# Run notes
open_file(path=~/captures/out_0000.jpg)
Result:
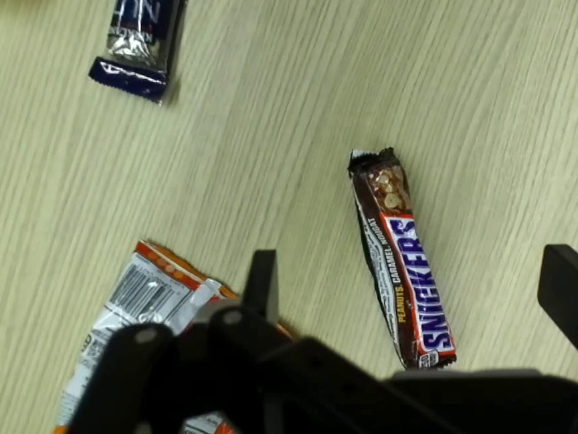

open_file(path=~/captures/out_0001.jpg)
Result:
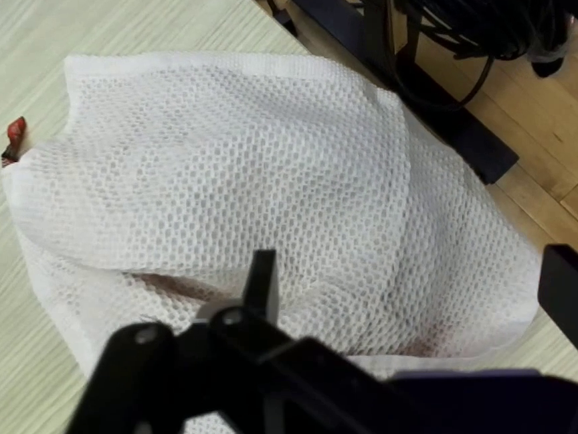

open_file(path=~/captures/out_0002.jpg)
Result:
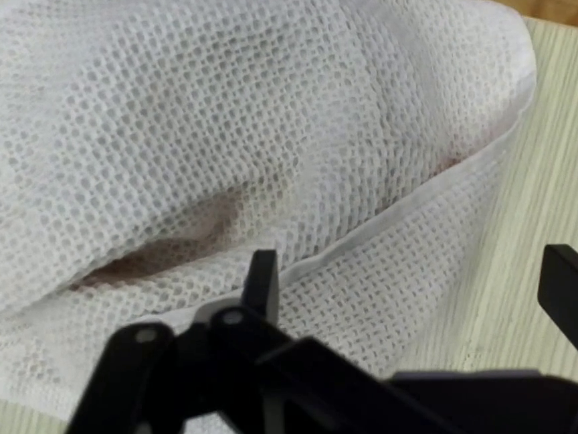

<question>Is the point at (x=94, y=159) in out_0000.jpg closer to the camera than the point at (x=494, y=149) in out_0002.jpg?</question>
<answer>No.</answer>
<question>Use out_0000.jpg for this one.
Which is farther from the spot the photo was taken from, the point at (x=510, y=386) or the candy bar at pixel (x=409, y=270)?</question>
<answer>The candy bar at pixel (x=409, y=270).</answer>
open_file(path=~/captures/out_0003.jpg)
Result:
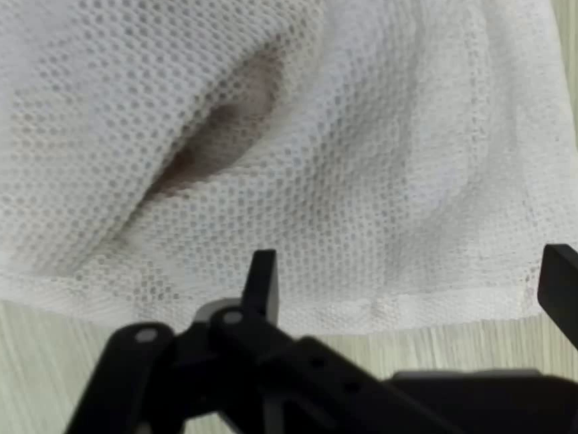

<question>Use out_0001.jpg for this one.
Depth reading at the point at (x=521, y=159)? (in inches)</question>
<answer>38.4 inches.</answer>
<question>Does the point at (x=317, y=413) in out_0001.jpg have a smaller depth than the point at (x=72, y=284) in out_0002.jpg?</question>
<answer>Yes.</answer>
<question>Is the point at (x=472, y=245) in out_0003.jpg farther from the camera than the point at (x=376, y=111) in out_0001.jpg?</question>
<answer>No.</answer>
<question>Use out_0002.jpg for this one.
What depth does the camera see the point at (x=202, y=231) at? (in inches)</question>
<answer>8.6 inches.</answer>
